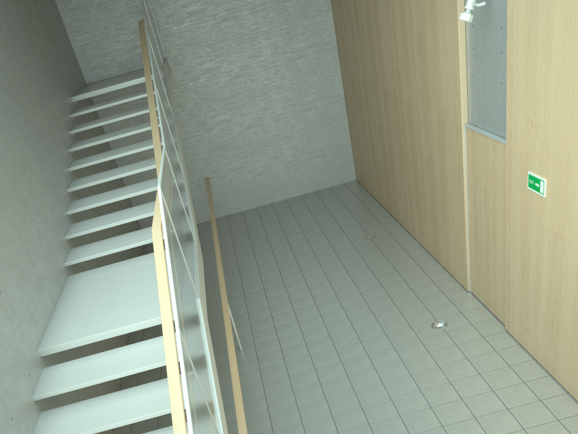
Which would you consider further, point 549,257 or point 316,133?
point 316,133

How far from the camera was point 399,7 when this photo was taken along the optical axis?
8.36 metres

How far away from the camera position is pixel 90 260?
25.9 feet

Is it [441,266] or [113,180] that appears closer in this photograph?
[441,266]

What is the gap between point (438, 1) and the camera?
7056mm

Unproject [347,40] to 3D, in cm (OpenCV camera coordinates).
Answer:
(100, -290, 1148)

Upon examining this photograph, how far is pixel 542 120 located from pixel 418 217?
4017mm

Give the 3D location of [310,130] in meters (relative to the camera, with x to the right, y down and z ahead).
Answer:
(0.43, -1.63, 12.71)

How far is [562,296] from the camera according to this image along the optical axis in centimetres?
521

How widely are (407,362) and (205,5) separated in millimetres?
8013

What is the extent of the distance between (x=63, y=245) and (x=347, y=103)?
7.12m

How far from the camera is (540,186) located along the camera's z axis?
5361 mm

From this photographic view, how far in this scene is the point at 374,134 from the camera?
425 inches

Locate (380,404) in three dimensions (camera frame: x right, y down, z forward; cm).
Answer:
(97, 188, 573)

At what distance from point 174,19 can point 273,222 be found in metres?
3.88

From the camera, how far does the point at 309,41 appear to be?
40.2 feet

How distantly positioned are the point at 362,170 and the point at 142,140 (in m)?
4.37

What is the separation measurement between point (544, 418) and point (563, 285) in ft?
3.96

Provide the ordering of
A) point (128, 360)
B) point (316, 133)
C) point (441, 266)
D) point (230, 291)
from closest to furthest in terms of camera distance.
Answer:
point (128, 360), point (441, 266), point (230, 291), point (316, 133)

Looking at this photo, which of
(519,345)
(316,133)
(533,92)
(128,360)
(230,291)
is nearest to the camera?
(128,360)

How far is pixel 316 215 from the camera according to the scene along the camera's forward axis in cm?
1165

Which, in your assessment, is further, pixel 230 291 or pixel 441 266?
pixel 230 291

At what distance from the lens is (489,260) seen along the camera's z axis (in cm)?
679
